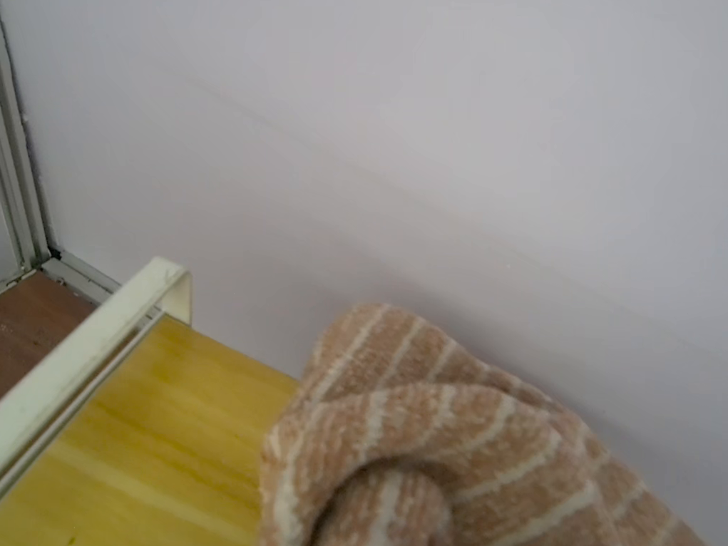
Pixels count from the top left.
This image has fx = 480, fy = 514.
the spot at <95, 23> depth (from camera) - 40.7 centimetres
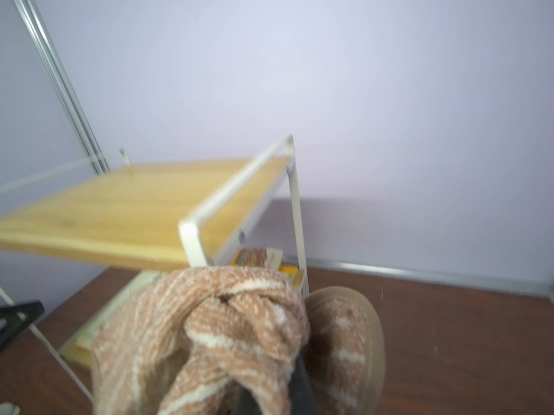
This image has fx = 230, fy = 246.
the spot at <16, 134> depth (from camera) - 52.3 centimetres
